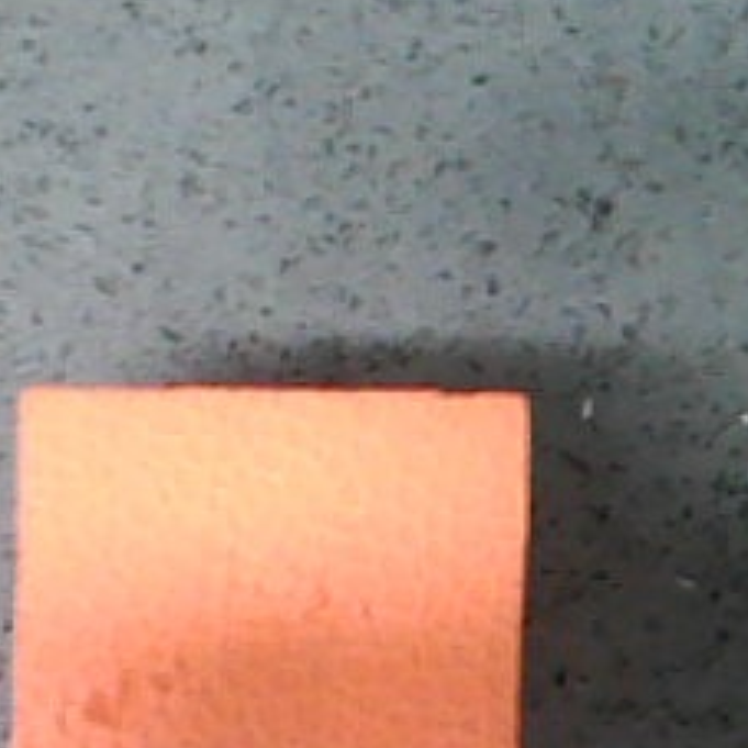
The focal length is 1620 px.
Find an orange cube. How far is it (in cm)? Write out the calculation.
Pixel: (268, 578)
Endpoints: (17, 637), (518, 655)
Apparent size = √((518 - 17)² + (655 - 637)²) = 501 px
Physical size ≈ 5.8 cm
Depth = focal length × physical size / apparent size = 1620 × 5.8 / 501 = 18.8 cm
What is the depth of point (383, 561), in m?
0.188
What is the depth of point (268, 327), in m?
0.254
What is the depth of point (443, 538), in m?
0.187
